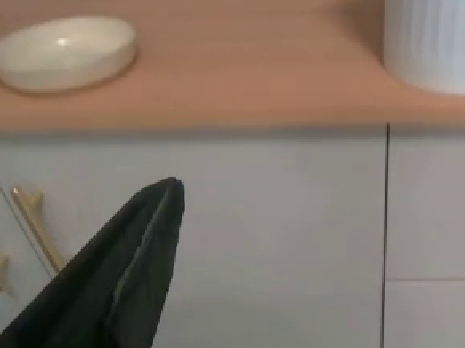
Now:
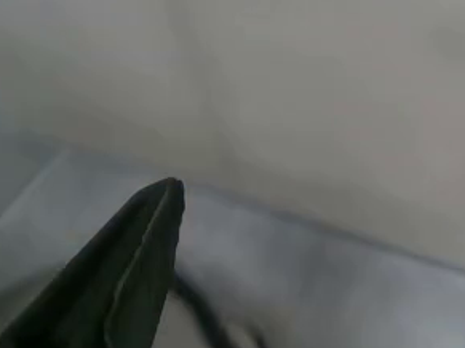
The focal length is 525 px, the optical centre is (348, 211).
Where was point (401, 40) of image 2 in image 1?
[261, 325]
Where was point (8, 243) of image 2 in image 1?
out of view
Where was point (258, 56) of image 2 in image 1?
out of view
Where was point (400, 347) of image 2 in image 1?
out of view
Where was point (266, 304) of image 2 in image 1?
out of view
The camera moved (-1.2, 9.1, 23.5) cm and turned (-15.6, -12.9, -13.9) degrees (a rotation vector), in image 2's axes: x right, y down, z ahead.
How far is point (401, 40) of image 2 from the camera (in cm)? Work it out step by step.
Match in image 1: (261, 325)
Lens distortion: small
Corrected for the turn = (261, 325) rotated by (15.6, 12.9, 13.9) degrees = (373, 171)
Parallax in y = 171 − 40 = 131 px
Pixels from centre = 171 − 211 = -40 px
Depth = (focal length × move down − pixels from centre × move ahead) / parallax = (525 × 9.1 − (-40) × 23.5) / 131 = (4777.5 − (-940)) / 131 = 5717.5 / 131 = 43.6 cm
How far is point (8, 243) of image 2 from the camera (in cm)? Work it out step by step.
Match in image 1: out of view, so can't triangulate
Estimated depth ≈ 89.2 cm
